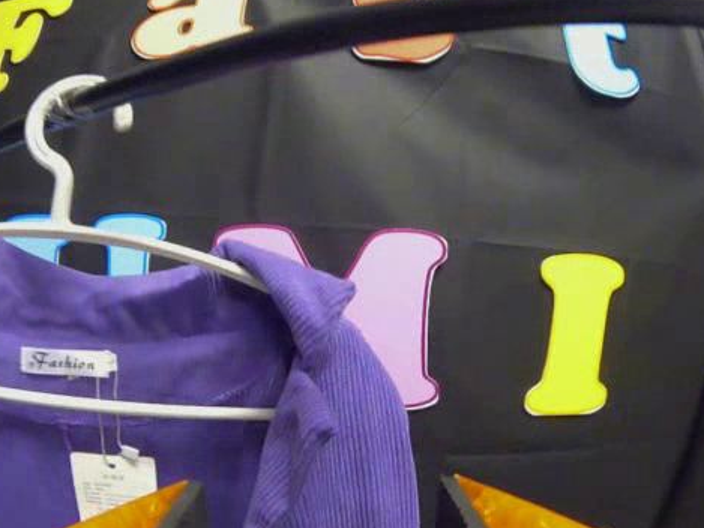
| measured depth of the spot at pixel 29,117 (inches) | 8 |
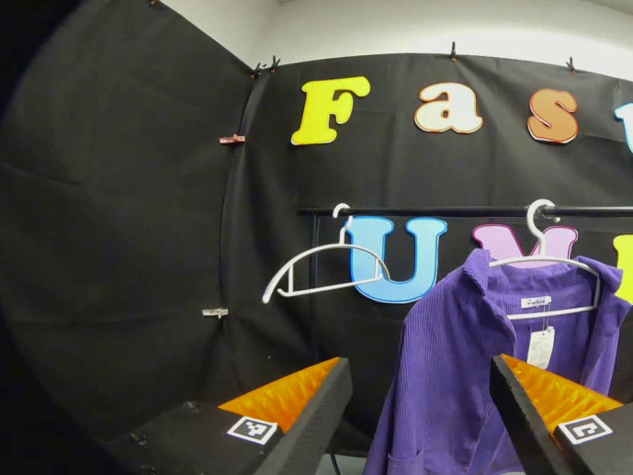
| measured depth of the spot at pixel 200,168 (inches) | 42 |
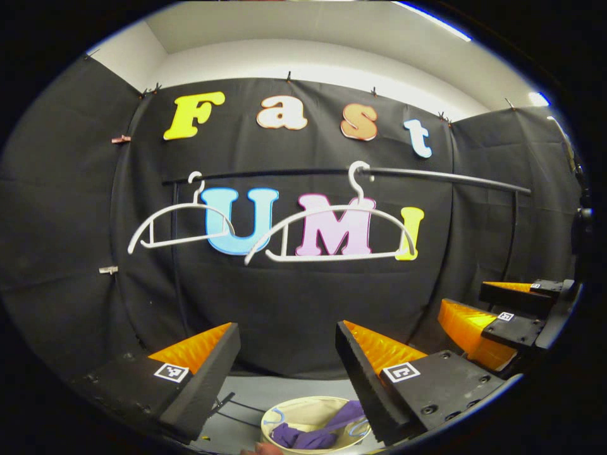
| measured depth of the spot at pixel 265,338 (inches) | 32 |
